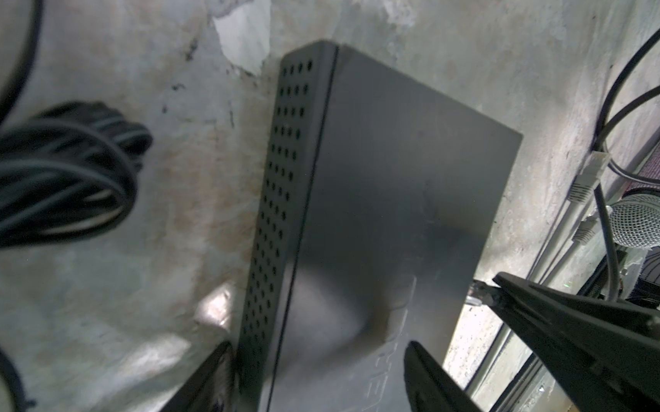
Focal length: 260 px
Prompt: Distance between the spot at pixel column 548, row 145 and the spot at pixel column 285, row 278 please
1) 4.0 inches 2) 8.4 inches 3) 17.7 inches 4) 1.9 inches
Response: 2)

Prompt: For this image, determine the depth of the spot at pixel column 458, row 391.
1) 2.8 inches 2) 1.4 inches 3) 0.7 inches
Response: 1)

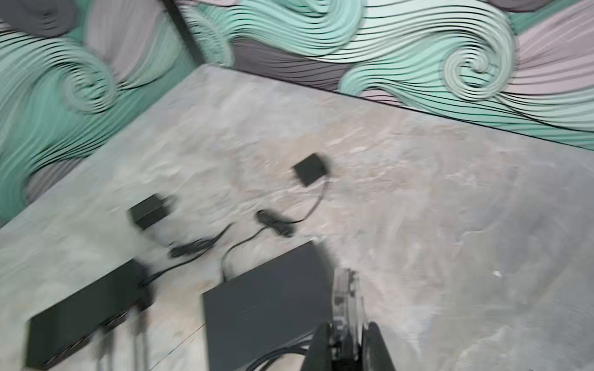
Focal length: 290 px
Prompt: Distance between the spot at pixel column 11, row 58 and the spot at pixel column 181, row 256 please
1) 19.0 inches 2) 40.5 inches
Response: 1)

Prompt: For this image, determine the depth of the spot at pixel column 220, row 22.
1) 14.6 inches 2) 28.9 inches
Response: 2)

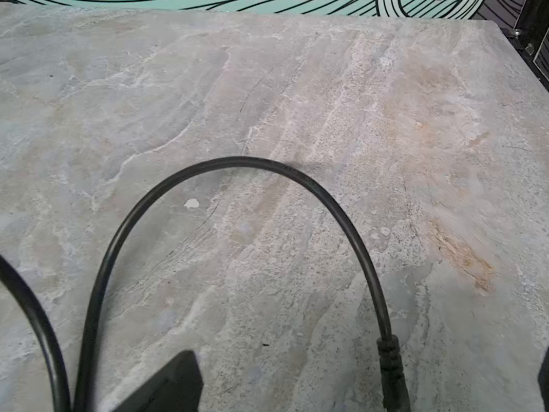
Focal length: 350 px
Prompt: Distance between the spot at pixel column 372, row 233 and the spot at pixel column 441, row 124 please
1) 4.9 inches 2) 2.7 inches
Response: 1)

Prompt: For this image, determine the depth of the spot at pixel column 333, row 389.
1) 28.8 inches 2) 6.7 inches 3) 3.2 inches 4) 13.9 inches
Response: 2)

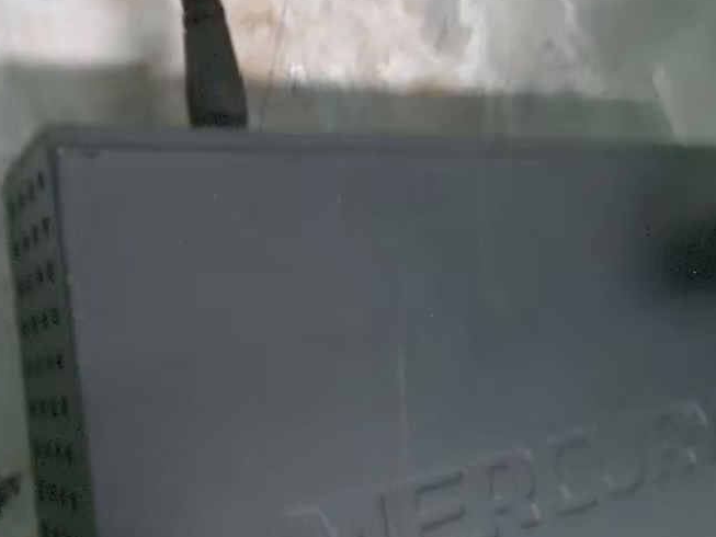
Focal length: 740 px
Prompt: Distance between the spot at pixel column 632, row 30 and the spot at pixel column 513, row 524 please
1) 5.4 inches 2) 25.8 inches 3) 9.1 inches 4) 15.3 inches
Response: 1)

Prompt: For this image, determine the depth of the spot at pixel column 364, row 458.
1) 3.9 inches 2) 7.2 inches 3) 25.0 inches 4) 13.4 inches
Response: 1)

